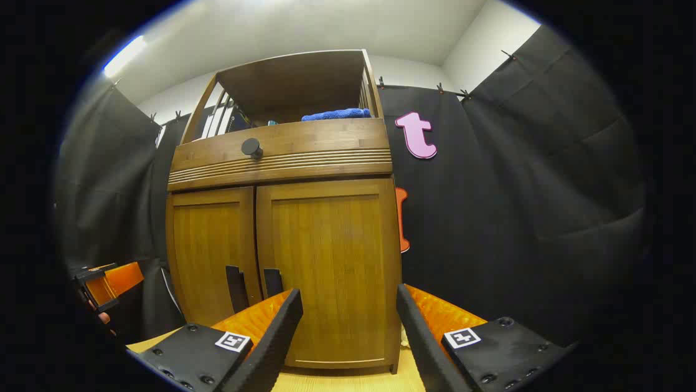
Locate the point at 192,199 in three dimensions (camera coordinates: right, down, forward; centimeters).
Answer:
(-39.5, 0.4, 39.6)

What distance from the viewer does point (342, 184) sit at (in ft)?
1.305

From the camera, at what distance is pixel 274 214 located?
38.8 cm

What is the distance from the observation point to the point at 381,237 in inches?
14.93

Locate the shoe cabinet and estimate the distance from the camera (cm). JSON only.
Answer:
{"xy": [282, 156], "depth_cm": 41.7}

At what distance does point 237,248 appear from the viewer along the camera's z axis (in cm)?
37.5

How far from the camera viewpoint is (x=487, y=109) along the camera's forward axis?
3.002ft

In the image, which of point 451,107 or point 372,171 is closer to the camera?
point 372,171

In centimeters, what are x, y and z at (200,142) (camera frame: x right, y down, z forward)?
(-41.2, -17.7, 43.1)

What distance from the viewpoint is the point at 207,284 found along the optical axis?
0.354 metres

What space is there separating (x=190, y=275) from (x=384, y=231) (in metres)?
0.501

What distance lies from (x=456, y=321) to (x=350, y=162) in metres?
0.371

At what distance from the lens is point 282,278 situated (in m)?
0.363

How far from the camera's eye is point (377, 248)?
1.231 ft

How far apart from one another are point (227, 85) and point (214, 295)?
37.54 inches

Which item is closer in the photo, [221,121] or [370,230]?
[370,230]

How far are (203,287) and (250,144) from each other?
0.414m
